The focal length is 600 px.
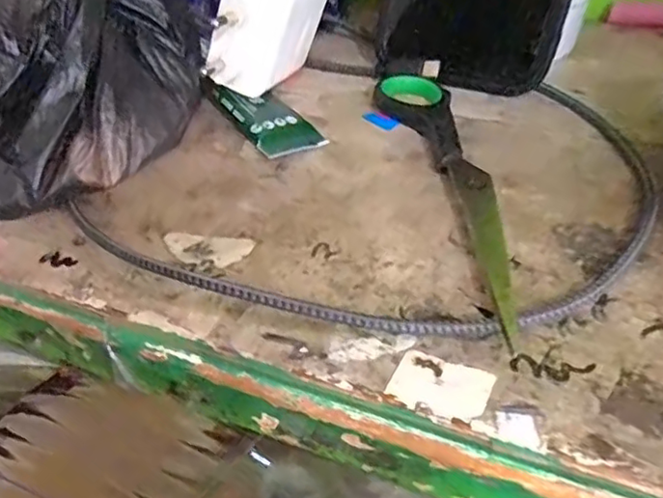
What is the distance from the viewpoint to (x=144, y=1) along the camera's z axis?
0.250m

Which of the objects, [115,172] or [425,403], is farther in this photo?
[115,172]

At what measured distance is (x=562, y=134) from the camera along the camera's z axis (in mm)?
264

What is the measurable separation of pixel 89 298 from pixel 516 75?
0.208 m

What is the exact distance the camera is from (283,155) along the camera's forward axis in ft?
0.795

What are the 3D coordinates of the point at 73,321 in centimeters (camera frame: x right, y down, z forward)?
(-7.9, 2.2, 17.4)

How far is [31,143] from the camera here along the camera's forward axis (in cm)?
20.4

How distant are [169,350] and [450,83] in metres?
0.190

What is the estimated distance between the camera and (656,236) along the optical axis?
8.28 inches

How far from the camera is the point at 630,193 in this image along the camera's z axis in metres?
0.230

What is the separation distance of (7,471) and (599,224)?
672 millimetres

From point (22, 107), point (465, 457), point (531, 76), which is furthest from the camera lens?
point (531, 76)

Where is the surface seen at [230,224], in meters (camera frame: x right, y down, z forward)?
(-0.037, -0.008, 0.210)

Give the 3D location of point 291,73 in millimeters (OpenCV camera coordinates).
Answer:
(-21, -82, 296)

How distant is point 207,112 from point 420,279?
0.134m

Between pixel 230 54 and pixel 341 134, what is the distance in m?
0.056

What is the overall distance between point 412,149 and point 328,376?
12.2 centimetres

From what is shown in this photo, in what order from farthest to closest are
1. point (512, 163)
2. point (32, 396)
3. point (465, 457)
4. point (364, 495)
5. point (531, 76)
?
point (32, 396)
point (364, 495)
point (531, 76)
point (512, 163)
point (465, 457)

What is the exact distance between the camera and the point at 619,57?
1.071 feet

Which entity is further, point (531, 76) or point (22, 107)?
point (531, 76)

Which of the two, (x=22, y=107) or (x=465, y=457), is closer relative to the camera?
(x=465, y=457)

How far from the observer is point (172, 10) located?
268mm

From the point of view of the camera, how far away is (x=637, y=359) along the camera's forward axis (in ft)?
0.558
